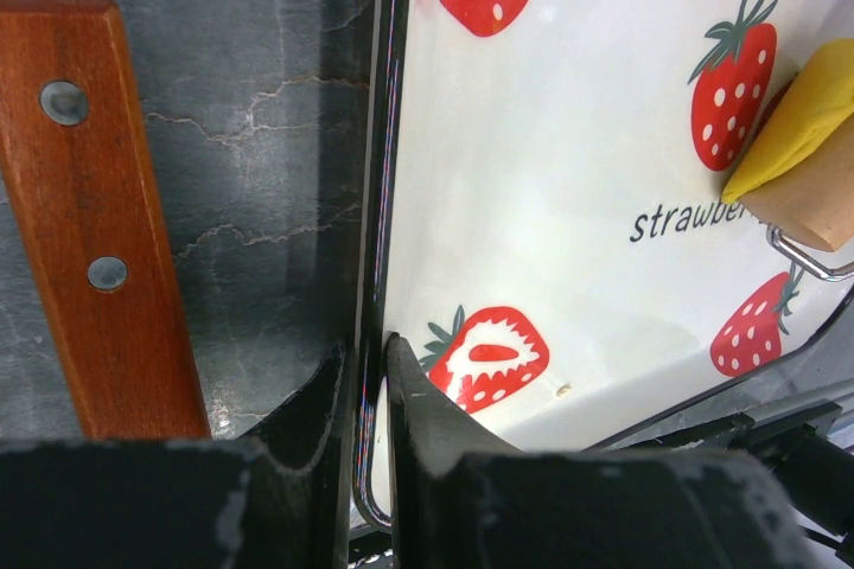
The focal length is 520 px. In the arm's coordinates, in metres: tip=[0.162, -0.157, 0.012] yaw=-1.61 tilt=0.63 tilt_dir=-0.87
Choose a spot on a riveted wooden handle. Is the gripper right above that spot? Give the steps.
Riveted wooden handle: at (88, 225)
Spot straight below the gripper: (371, 349)
Offset right in the image ≈ -0.062 m
Offset up in the image ≈ 0.053 m
Image right, in the arm's axes = (cos(yaw), sin(yaw)) = (cos(-1.61), sin(-1.61)) = (-0.039, -0.999)
Image up, in the arm's axes = (-sin(yaw), cos(yaw)) = (0.999, -0.039)
Move = offset right * image right + offset up * image up = -0.062 * (-0.039, -0.999) + 0.053 * (0.999, -0.039) = (0.055, 0.060) m
New position = tip + move = (0.162, -0.157) + (0.055, 0.060) = (0.217, -0.097) m
Distance to move = sqrt(0.055^2 + 0.060^2) = 0.081 m
Lined up (within 0.02 m)? 0.081 >= 0.02, so no
